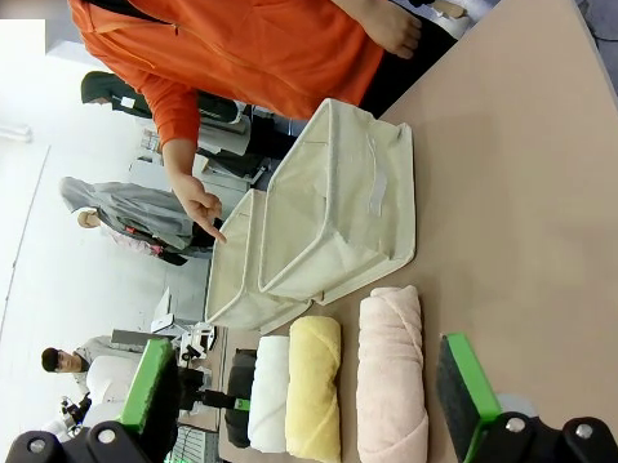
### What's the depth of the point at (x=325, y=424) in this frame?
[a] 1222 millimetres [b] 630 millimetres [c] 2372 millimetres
[b]

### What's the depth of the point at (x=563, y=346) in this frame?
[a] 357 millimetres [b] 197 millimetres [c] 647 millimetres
[a]

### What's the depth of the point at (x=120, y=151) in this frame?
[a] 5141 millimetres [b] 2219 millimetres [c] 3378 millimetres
[a]

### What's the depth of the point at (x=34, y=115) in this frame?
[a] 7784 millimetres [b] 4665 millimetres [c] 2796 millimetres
[b]

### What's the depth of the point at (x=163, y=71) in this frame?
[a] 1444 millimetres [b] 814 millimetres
[b]

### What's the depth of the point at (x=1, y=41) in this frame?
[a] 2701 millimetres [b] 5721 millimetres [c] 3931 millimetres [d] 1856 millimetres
[c]

